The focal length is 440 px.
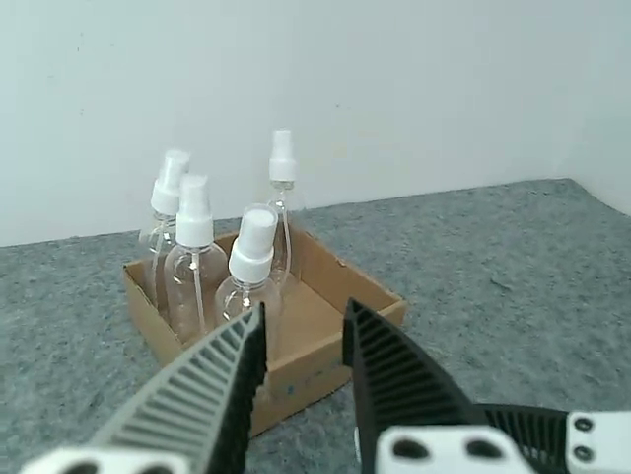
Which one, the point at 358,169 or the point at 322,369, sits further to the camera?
the point at 358,169

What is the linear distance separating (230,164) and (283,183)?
16.1 cm

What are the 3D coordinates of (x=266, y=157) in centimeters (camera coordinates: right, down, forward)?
(-5.7, -9.8, 52.9)

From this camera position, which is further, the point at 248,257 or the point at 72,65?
the point at 72,65

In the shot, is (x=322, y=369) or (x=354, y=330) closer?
(x=354, y=330)

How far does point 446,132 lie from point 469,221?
14.3cm

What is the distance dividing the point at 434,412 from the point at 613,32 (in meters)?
0.738

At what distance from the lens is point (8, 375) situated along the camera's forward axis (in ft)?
0.999

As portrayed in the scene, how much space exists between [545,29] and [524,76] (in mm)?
62

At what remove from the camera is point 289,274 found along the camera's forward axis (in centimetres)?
42.0

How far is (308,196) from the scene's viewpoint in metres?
0.579

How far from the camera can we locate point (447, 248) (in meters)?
0.491

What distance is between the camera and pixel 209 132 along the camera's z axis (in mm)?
485

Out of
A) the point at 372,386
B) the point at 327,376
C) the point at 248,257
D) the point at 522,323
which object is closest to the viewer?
the point at 372,386

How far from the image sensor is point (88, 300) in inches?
14.90

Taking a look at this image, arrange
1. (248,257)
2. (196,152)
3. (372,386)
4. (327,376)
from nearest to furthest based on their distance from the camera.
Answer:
(372,386)
(248,257)
(327,376)
(196,152)

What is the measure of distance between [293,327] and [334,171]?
0.272 metres

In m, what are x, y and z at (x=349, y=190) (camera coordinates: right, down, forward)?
(0.047, -0.068, 0.601)

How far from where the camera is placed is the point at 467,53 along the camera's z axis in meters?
0.563

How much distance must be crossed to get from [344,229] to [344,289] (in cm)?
13.9

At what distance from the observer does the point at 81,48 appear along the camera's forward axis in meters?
0.395

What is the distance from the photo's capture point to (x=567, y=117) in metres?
0.706

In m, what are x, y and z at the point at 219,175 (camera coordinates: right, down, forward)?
(-0.110, -0.075, 0.516)
